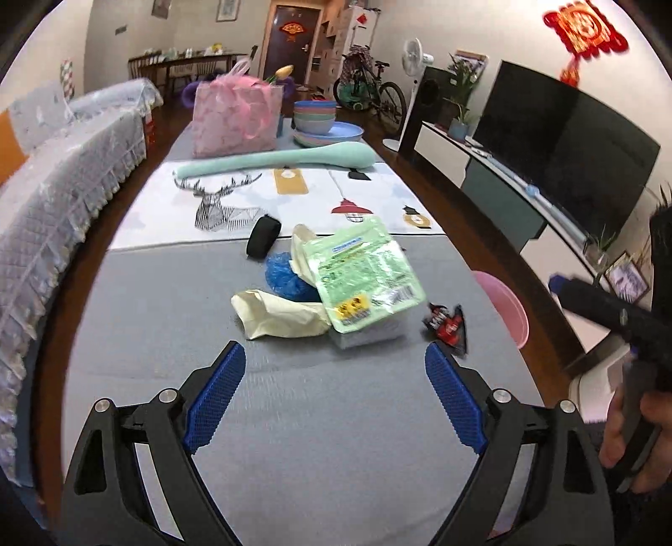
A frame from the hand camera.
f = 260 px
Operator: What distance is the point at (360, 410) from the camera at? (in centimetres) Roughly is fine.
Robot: about 22 centimetres
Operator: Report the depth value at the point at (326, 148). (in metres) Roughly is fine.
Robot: about 0.55 metres
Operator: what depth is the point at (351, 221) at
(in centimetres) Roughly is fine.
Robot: about 43 centimetres
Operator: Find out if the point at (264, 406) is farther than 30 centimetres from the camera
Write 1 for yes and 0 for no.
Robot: 0
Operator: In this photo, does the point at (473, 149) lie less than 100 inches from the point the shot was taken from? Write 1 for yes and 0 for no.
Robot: 1
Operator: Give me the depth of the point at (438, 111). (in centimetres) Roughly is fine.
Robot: about 152 centimetres
